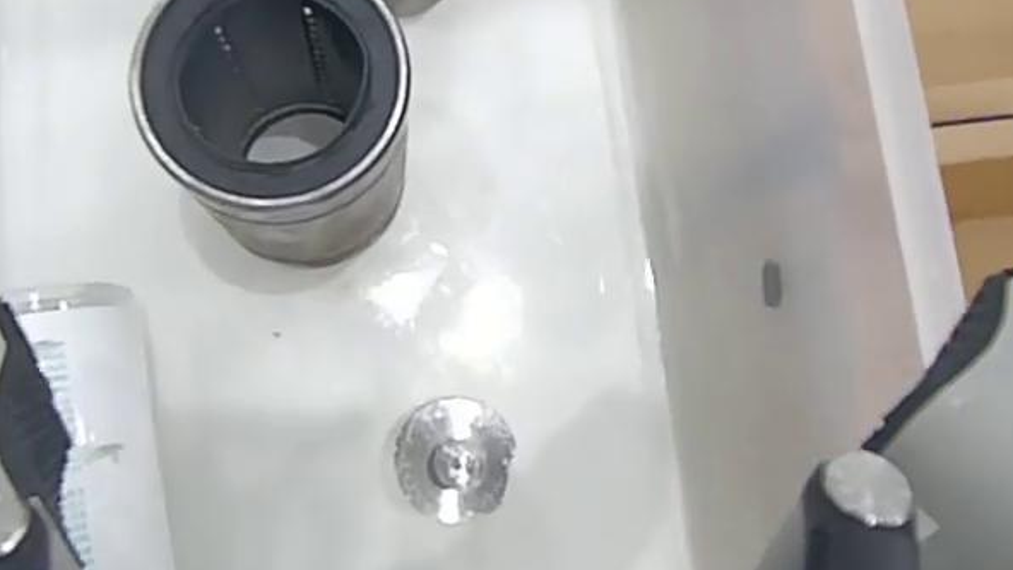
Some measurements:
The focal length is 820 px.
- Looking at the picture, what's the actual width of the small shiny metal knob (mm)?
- 30 mm
